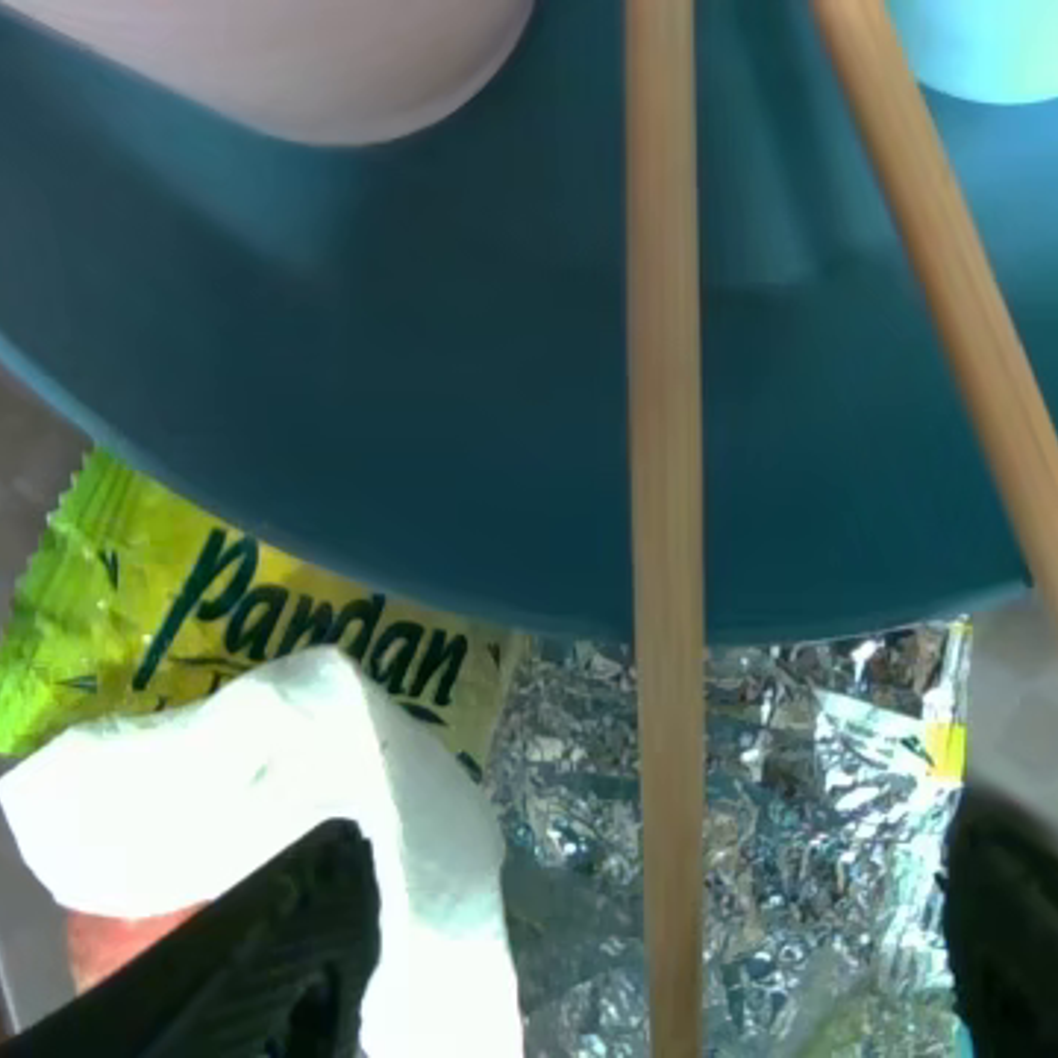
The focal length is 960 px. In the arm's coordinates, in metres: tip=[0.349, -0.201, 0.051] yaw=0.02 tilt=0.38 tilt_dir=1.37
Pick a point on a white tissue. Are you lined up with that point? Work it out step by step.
White tissue: pixel (157, 803)
Spot straight below the gripper: (616, 726)
Error right in the image: about -0.058 m
Error up in the image: about -0.002 m
Image right, in the arm's axes = (cos(yaw), sin(yaw)) = (cos(0.02), sin(0.02)) = (1.000, 0.020)
Image up, in the arm's axes = (-sin(yaw), cos(yaw)) = (-0.020, 1.000)
Move = error right * image right + error up * image up = -0.058 * (1.000, 0.020) + (-0.002) * (-0.020, 1.000) = (-0.058, -0.003) m
Goal = tip + move = (0.349, -0.201) + (-0.058, -0.003) = (0.291, -0.204) m
Distance to move = sqrt((-0.058)^2 + (-0.003)^2) = 0.058 m
Lined up (within 0.02 m)? 0.058 >= 0.02, so no
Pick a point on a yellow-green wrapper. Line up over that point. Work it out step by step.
Yellow-green wrapper: pixel (163, 601)
Spot straight below the gripper: (616, 726)
Error right in the image: about -0.062 m
Error up in the image: about 0.021 m
Image right, in the arm's axes = (cos(yaw), sin(yaw)) = (cos(0.02), sin(0.02)) = (1.000, 0.020)
Image up, in the arm's axes = (-sin(yaw), cos(yaw)) = (-0.020, 1.000)
Move = error right * image right + error up * image up = -0.062 * (1.000, 0.020) + 0.021 * (-0.020, 1.000) = (-0.062, 0.020) m
Goal = tip + move = (0.349, -0.201) + (-0.062, 0.020) = (0.287, -0.181) m
Distance to move = sqrt((-0.062)^2 + 0.020^2) = 0.065 m
Lined up to begin with (within 0.02 m)? 0.065 >= 0.02, so no
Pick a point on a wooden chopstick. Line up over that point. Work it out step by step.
Wooden chopstick: pixel (985, 357)
Spot straight below the gripper: (616, 726)
Error right in the image: about 0.036 m
Error up in the image: about 0.051 m
Image right, in the arm's axes = (cos(yaw), sin(yaw)) = (cos(0.02), sin(0.02)) = (1.000, 0.020)
Image up, in the arm's axes = (-sin(yaw), cos(yaw)) = (-0.020, 1.000)
Move = error right * image right + error up * image up = 0.036 * (1.000, 0.020) + 0.051 * (-0.020, 1.000) = (0.035, 0.052) m
Goal = tip + move = (0.349, -0.201) + (0.035, 0.052) = (0.384, -0.149) m
Distance to move = sqrt(0.035^2 + 0.052^2) = 0.063 m
Lined up to begin with (within 0.02 m)? 0.063 >= 0.02, so no
